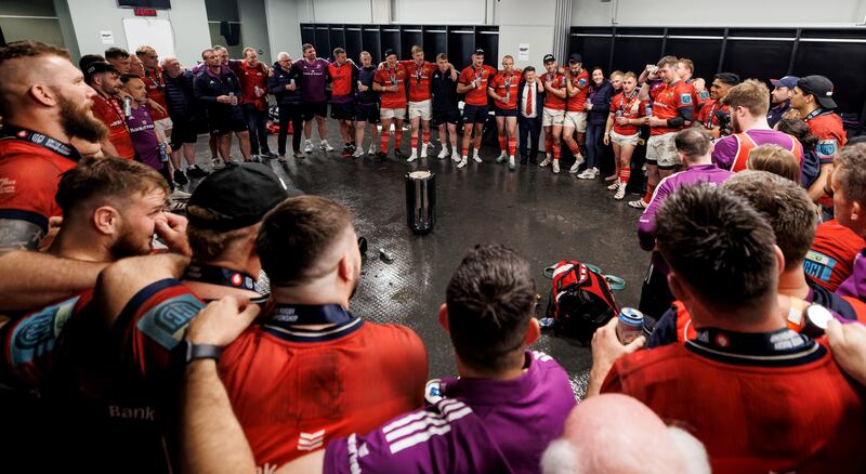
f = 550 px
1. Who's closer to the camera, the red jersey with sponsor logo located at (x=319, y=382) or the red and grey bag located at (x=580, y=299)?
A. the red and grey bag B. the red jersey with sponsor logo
B
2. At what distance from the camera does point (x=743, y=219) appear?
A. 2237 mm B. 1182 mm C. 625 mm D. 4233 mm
B
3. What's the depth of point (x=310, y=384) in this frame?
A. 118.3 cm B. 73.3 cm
A
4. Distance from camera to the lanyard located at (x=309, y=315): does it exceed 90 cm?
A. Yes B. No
A
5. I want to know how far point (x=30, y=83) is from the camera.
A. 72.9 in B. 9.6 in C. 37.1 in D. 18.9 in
A
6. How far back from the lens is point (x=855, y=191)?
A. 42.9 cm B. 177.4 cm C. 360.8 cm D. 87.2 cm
B
